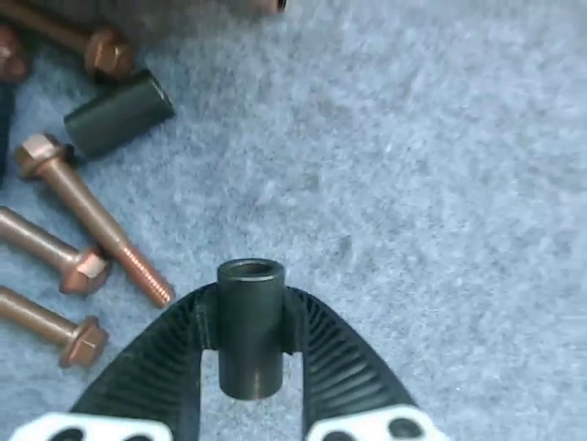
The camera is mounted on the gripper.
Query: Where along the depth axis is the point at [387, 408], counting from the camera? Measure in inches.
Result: 3.2 in.
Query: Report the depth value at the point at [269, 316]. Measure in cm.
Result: 11.0 cm.
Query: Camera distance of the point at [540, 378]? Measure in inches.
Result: 6.9 in.
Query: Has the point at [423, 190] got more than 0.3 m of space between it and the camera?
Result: Nope.
